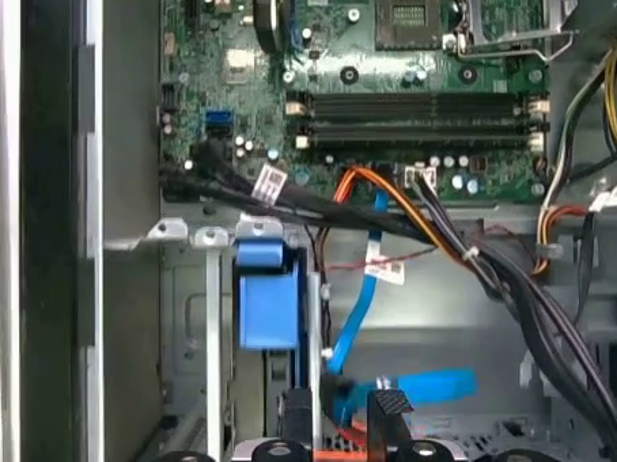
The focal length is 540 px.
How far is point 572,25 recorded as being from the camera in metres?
0.310

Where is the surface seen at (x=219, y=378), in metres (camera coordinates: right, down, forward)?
(-0.034, 0.056, 0.206)

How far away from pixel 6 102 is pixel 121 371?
0.707ft

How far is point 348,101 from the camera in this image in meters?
0.331

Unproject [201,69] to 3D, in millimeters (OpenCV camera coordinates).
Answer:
(-68, -103, 339)

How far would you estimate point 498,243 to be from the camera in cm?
34.5

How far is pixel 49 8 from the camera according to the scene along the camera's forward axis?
0.599 ft

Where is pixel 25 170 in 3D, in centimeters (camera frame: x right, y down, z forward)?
(-9.8, -2.1, 18.4)

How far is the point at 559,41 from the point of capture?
12.37 inches

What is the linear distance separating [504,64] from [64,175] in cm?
27.3

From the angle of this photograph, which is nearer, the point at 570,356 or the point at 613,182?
the point at 570,356

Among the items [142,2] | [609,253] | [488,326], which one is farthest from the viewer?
[488,326]

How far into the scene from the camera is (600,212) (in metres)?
0.270

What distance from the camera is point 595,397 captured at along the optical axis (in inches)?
9.26

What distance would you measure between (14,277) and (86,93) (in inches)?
8.99

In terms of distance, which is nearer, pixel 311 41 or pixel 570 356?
pixel 570 356

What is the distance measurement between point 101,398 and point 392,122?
0.725 feet

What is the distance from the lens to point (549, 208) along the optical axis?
0.324 metres

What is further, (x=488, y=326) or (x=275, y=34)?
(x=488, y=326)

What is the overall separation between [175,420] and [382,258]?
0.177 meters

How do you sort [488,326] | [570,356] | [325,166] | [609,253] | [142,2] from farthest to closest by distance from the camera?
[488,326]
[325,166]
[142,2]
[609,253]
[570,356]

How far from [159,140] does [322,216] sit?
127 millimetres

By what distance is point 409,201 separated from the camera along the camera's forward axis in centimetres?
29.1
